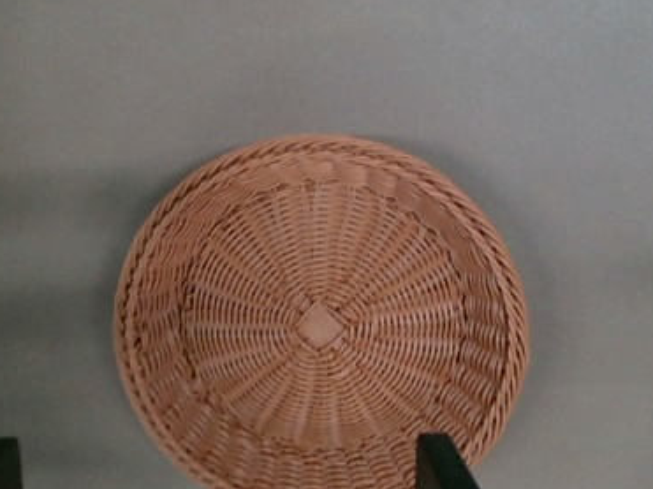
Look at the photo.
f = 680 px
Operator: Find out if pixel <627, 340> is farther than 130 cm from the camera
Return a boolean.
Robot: False
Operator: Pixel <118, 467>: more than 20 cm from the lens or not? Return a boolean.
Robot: True
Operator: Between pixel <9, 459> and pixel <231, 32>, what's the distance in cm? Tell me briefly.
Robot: Looks like 40.0 cm.
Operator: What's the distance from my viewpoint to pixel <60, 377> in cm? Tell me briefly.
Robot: Roughly 56.5 cm.
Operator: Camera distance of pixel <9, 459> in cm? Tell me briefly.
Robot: That's 13.9 cm.
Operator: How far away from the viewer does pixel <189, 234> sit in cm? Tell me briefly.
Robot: Maybe 49.7 cm.
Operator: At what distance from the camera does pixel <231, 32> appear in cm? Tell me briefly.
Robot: Somewhere near 48.7 cm.
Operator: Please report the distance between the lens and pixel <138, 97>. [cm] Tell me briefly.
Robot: It's 50.2 cm away.
